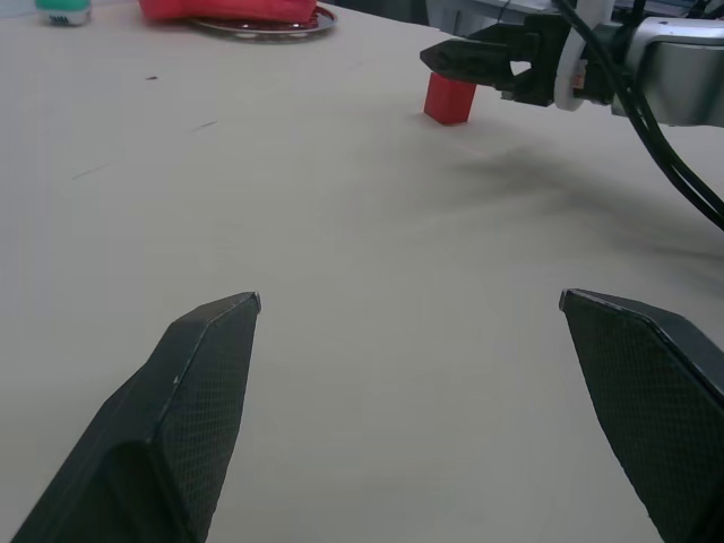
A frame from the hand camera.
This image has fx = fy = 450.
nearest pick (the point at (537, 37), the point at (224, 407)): The point at (224, 407).
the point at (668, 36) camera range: 25.9 cm.
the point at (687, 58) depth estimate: 25.6 cm.
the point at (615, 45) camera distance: 27.3 cm.
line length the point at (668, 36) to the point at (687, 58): 1.7 cm.
